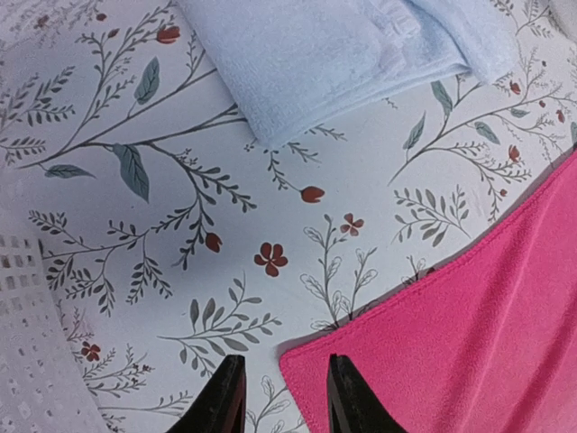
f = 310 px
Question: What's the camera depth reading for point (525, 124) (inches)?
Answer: About 6.6 inches.

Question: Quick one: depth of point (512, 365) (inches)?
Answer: About 6.2 inches.

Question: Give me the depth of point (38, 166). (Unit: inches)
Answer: About 6.0 inches.

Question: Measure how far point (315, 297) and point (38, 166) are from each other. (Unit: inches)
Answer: About 7.5 inches.

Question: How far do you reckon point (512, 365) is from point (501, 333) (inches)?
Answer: About 1.3 inches.

